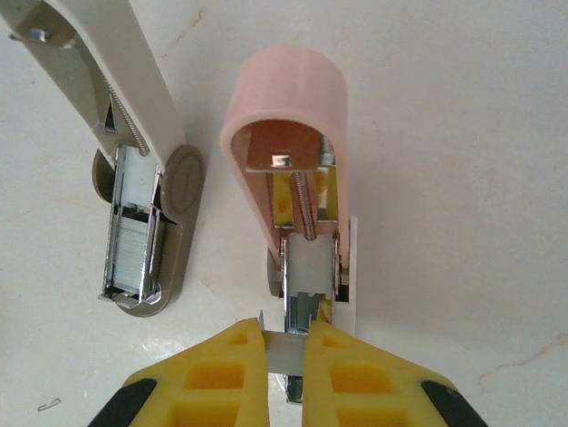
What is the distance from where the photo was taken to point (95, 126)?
10.2 centimetres

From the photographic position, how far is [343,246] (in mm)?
96

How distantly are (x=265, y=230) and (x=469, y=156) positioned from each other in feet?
0.234

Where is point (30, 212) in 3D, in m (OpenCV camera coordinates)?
(-0.106, 0.000, 0.147)

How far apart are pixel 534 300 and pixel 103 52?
13.7 centimetres

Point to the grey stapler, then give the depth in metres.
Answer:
(130, 205), 0.117 metres

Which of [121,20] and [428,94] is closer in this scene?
[121,20]

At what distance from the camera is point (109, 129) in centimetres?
10.4

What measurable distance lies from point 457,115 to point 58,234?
0.515 feet

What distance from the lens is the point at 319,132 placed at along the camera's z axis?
0.062 meters

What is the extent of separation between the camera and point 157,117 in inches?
3.78

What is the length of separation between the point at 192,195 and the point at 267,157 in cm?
6.8

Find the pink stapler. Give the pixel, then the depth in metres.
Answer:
(286, 132), 0.062 metres

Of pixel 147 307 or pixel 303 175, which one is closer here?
pixel 303 175

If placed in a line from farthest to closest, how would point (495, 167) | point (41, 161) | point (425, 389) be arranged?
point (41, 161) > point (495, 167) > point (425, 389)

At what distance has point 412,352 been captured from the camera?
0.395 feet

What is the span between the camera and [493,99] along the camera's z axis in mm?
111

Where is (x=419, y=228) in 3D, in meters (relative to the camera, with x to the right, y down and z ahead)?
(0.045, 0.005, 0.118)

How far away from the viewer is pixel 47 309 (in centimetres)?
14.8
